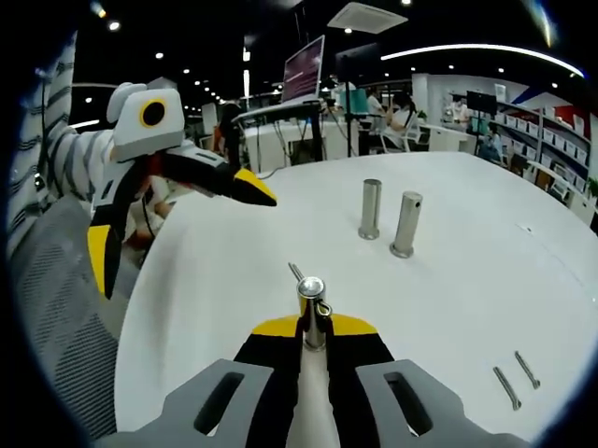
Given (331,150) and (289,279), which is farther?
(331,150)

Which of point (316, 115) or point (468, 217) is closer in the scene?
point (468, 217)

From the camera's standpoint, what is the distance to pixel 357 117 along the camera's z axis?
156.6cm

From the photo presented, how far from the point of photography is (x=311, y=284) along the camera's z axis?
9.7 centimetres

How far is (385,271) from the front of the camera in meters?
0.171

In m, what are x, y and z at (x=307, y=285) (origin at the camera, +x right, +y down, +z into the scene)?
(0.000, 0.029, 0.097)

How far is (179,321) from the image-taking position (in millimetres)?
133

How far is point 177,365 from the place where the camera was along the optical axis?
0.097 meters

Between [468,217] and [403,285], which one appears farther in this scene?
[468,217]

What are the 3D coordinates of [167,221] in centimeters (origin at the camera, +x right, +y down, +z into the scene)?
(-26.2, -1.1, 30.1)

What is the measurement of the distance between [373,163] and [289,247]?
368mm

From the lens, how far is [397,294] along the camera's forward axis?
0.147 metres

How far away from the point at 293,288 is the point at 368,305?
6.4 cm

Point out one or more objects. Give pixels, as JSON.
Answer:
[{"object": "cotter pin", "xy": [297, 273]}]

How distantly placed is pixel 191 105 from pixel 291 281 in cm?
596.3

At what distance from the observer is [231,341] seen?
0.400ft

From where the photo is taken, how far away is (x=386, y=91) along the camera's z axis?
14.424ft

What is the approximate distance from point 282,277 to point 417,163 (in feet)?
1.623
